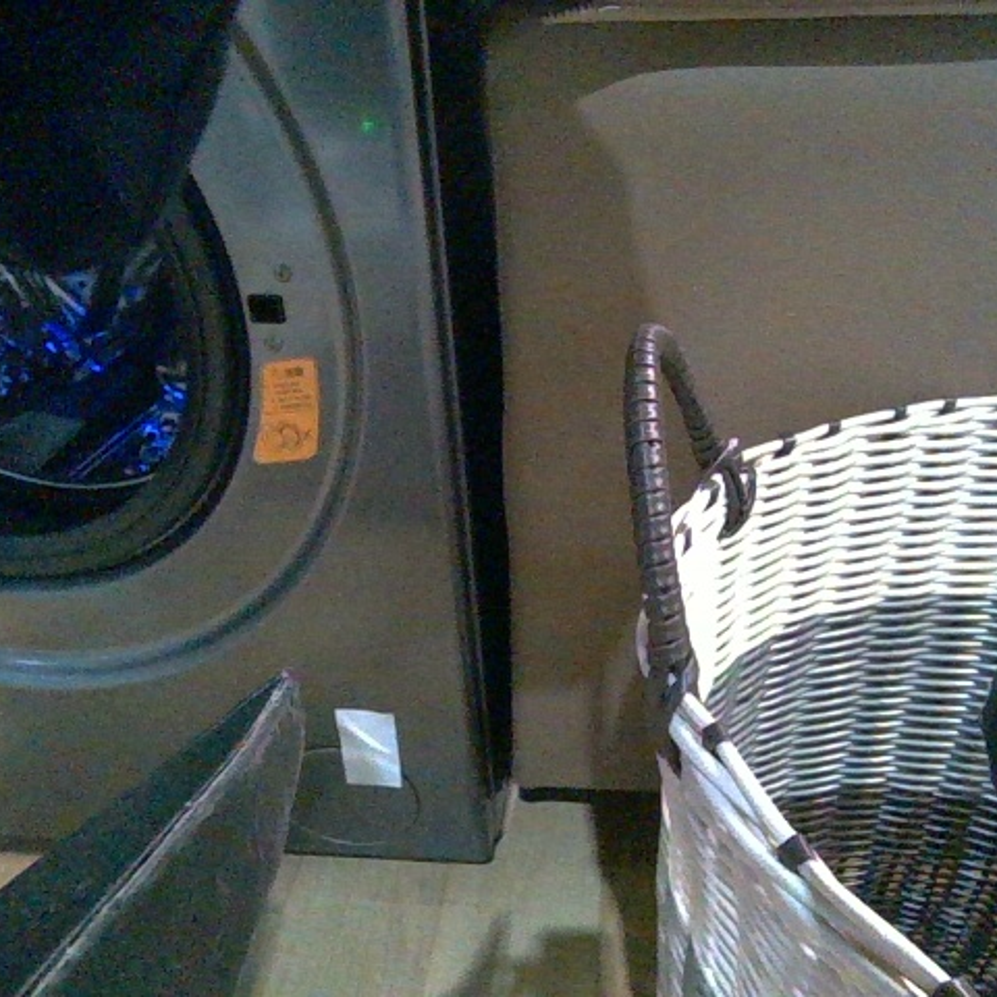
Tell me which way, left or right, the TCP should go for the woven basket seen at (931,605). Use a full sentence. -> In the photo, the woven basket seen at (931,605) is found to the right of the gripper.
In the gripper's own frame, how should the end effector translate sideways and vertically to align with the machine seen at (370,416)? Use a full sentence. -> In the tool frame, pointing the fingers straight at the machine seen at (370,416) calls for a shift of 111 millimetres left and 113 millimetres down.
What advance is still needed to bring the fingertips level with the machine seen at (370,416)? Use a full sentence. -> Counting only the direction the gripper points, the machine seen at (370,416) is ahead of the jaw tips by 340 millimetres.
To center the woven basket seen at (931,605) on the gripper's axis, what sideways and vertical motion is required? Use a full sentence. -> In the gripper's frame, pointing the fingers straight at the woven basket seen at (931,605) calls for a shift of 208 millimetres right and 218 millimetres down.
